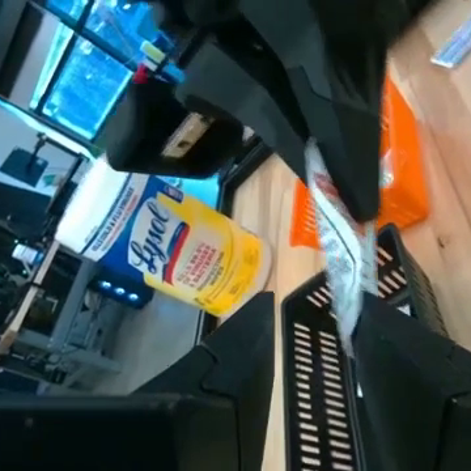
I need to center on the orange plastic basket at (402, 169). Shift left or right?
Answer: Right.
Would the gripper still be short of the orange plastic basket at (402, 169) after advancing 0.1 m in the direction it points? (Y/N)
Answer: Y.
